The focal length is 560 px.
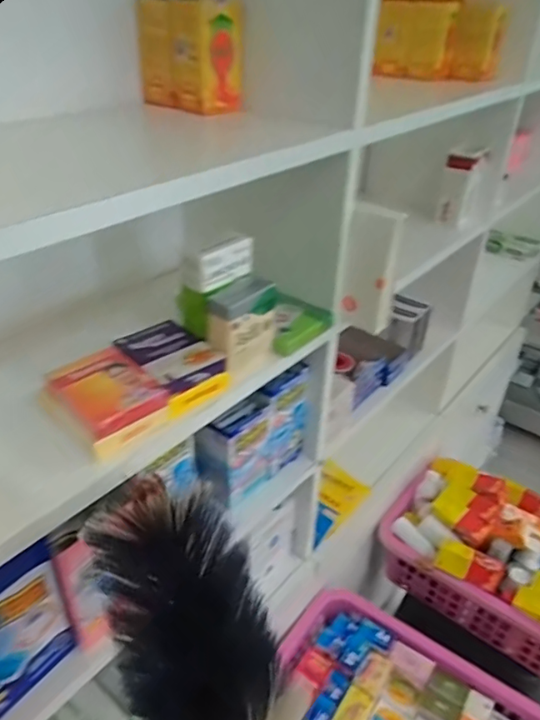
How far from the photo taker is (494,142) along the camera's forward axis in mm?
880

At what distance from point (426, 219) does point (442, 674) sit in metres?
0.775

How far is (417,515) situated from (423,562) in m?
0.123

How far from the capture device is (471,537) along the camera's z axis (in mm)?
1018

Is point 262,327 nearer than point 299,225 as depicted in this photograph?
Yes

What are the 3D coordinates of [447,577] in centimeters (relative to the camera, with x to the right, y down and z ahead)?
(31.0, 38.1, 98.1)

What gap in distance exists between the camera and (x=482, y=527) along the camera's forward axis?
3.379 feet

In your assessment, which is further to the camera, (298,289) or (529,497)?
(529,497)

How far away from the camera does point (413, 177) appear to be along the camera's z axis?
999mm

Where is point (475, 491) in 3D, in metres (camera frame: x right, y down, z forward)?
(0.395, 0.253, 1.085)

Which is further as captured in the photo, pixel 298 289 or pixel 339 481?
pixel 339 481

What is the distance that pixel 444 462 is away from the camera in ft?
3.875

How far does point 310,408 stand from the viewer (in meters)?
0.748

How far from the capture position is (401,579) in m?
1.104

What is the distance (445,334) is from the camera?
1.184m

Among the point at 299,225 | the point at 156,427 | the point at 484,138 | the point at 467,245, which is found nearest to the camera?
the point at 156,427

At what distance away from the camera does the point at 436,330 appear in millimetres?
1175

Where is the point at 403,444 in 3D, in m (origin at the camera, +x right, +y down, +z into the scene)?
(0.312, 0.198, 1.311)

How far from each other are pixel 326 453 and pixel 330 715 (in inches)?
15.14

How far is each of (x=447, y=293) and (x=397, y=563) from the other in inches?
21.09

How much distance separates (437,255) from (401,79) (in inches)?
12.49

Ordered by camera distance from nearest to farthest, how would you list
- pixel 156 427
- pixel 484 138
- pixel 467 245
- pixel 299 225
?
pixel 156 427 → pixel 299 225 → pixel 484 138 → pixel 467 245

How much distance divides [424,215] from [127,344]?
28.40 inches
